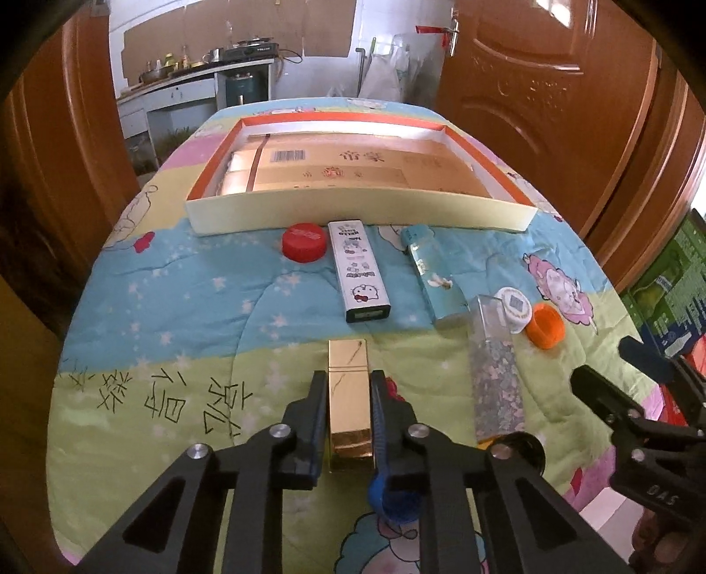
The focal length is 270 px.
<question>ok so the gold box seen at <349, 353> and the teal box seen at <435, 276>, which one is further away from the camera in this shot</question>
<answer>the teal box</answer>
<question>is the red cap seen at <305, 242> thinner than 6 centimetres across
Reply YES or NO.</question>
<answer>YES</answer>
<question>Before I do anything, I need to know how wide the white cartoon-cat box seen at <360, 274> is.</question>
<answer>2.5 centimetres</answer>
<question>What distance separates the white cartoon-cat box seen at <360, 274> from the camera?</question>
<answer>15.7 centimetres</answer>
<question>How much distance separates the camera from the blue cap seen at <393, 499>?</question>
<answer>8.1 centimetres</answer>
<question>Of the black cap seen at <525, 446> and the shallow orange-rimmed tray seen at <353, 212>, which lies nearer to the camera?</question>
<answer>the black cap</answer>
